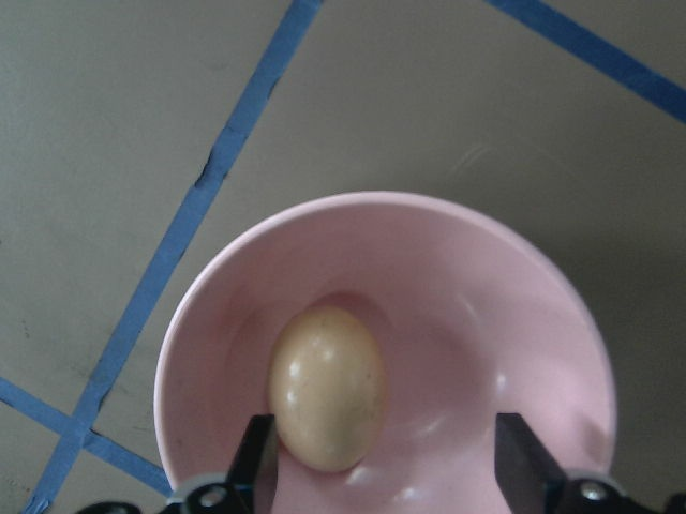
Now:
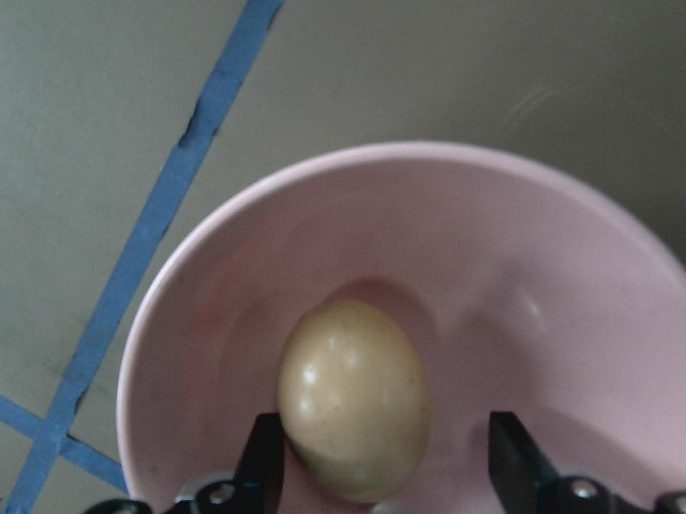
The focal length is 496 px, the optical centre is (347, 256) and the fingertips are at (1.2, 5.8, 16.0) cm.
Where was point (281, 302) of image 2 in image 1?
[274, 310]
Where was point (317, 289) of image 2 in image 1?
[303, 299]
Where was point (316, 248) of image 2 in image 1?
[304, 268]
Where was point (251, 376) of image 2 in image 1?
[250, 370]
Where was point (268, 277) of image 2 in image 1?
[265, 291]
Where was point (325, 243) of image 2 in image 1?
[311, 264]
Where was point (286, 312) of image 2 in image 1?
[278, 317]
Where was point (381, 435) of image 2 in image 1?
[347, 418]
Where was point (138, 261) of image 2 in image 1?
[158, 280]
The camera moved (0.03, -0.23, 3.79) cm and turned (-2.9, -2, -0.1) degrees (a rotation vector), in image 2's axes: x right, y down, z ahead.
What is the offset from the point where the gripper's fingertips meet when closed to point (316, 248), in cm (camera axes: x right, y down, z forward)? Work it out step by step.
In image 1: (304, 268)
Lens distortion: small
Without the rotation = (304, 268) rotated by (2.9, 2, 0.1) degrees = (321, 243)
Disparity in x = 321 − 316 = 5 px, too small to triangulate
Depth by eye ≈ 14.2 cm
Right of the camera = (x − centre x) × depth / focal length = (316 − 347) × 14.2 / 496 = -0.9 cm
Down from the camera = (y − centre y) × depth / focal length = (248 − 256) × 14.2 / 496 = -0.2 cm
From the fingertips = (right, down, depth) − fingertips = (-0.9, -0.2, 14.2) − (1.2, 5.8, 16.0) = (-2.1, -6.0, -1.8) cm
Is that point where the fingertips would close? no
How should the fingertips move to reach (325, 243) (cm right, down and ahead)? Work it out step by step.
In image 1: (311, 264)
Lens distortion: small
Without the rotation = (311, 264) rotated by (2.9, 2, 0.1) degrees = (328, 239)
Disparity in y = 239 − 243 = -4 px, too small to triangulate
Depth by eye ≈ 14.1 cm
Right of the camera = (x − centre x) × depth / focal length = (325 − 347) × 14.1 / 496 = -0.6 cm
Down from the camera = (y − centre y) × depth / focal length = (243 − 256) × 14.1 / 496 = -0.4 cm
From the fingertips = (right, down, depth) − fingertips = (-0.6, -0.4, 14.1) − (1.2, 5.8, 16.0) = (-1.8, -6.2, -1.9) cm
Is that point where the fingertips would close? no
